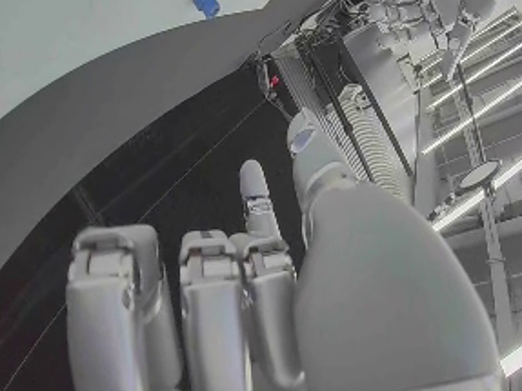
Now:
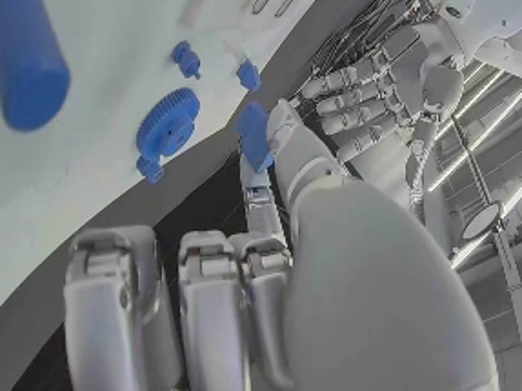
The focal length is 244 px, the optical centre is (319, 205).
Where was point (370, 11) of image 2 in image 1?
out of view
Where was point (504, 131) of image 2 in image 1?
[503, 112]
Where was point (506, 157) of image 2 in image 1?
[502, 137]
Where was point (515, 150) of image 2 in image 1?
[511, 132]
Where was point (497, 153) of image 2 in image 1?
[493, 131]
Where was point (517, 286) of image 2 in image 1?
[497, 260]
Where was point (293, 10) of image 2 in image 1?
out of view
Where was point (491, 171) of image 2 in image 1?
[485, 148]
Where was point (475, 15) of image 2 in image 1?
out of view
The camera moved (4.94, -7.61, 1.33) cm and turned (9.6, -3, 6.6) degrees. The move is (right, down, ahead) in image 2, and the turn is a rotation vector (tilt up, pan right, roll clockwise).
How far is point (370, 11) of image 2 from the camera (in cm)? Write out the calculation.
Same point in image 1: out of view, so can't triangulate
Depth: about 45.0 cm
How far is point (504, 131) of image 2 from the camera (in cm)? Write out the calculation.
Same point in image 1: (503, 112)
Lens distortion: too large to triangulate
Depth: about 380.4 cm
